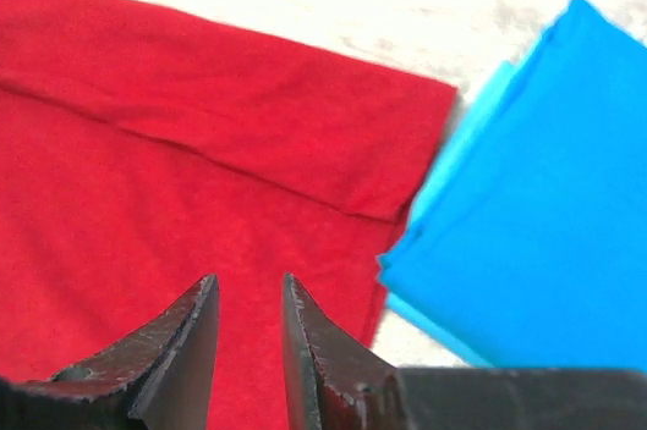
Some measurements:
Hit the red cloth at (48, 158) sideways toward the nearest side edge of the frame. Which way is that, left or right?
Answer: left
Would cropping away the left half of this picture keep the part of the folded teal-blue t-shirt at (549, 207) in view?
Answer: yes
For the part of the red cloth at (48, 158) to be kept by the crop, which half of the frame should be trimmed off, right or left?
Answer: right
